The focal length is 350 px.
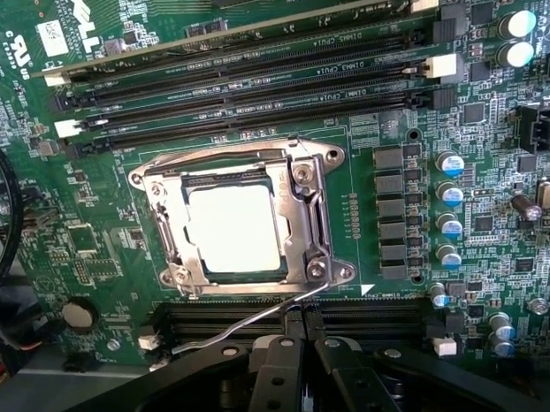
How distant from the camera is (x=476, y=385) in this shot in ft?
0.262

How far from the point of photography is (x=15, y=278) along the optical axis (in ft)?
0.787

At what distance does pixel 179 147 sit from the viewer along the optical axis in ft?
0.521

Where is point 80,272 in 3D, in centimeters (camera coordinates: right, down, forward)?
(-11.4, 3.9, 20.1)

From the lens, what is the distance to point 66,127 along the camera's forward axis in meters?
0.147

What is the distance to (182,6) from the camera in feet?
0.454

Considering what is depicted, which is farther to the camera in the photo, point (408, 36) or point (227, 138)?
point (227, 138)

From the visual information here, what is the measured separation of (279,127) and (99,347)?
186 mm

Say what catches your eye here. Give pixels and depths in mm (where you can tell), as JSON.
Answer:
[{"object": "cpu", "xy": [236, 227], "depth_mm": 161}, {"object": "lever wire", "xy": [247, 321]}]

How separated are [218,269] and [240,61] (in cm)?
9.6

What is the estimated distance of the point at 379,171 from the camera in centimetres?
14.5

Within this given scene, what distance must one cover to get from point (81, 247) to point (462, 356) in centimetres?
20.9

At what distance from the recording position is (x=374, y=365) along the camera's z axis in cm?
9.4

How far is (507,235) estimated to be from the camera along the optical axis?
146mm

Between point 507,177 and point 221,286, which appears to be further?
point 221,286

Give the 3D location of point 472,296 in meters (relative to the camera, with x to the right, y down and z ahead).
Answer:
(0.091, 0.042, 0.158)

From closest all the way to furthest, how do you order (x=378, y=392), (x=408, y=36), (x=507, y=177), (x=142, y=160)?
(x=378, y=392)
(x=408, y=36)
(x=507, y=177)
(x=142, y=160)

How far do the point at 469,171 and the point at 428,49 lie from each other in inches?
1.99
